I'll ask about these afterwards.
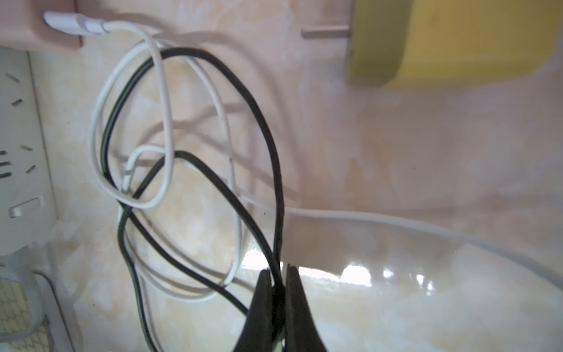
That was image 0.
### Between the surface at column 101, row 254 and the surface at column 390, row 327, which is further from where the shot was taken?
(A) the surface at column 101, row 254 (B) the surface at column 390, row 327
A

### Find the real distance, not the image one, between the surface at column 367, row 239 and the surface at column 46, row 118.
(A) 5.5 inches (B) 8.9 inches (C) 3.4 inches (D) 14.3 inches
B

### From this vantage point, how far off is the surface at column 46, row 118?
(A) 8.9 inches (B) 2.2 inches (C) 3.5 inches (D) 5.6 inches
D

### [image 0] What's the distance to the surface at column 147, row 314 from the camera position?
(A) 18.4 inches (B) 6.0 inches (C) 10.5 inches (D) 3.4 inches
B

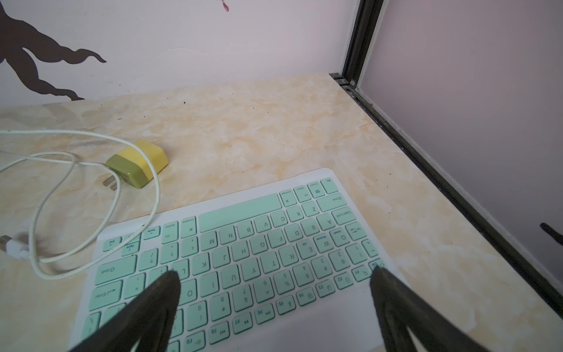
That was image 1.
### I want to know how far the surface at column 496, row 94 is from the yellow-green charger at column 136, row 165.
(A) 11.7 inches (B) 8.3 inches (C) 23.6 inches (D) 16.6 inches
D

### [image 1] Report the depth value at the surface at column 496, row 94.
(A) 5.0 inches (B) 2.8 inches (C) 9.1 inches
C

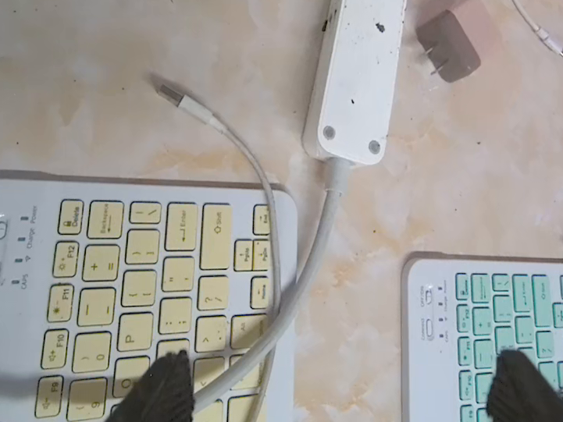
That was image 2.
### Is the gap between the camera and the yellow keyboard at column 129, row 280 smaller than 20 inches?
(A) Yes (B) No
A

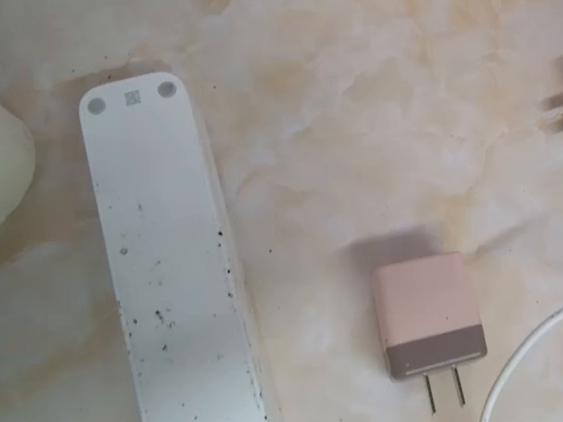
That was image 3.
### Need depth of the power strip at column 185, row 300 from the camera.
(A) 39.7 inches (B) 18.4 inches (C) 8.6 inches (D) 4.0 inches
C

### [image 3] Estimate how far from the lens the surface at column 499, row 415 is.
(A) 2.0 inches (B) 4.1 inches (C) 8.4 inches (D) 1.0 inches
C

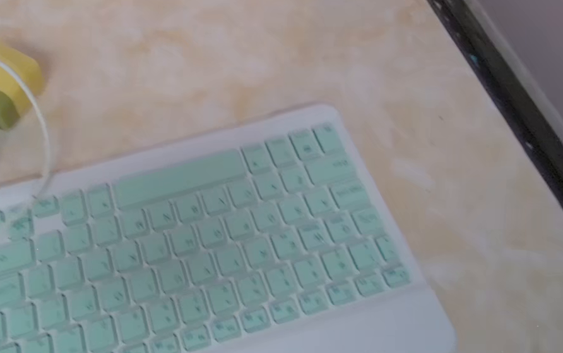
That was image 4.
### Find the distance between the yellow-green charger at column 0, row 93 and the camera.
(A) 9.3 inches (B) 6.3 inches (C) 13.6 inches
A

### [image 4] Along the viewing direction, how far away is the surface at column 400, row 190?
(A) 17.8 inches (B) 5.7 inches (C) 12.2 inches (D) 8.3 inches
C

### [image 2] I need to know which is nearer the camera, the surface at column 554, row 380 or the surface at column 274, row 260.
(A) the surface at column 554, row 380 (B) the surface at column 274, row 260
B

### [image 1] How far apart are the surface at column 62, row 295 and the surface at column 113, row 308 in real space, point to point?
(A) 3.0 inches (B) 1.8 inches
B

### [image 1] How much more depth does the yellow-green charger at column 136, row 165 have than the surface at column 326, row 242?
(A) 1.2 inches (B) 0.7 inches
A

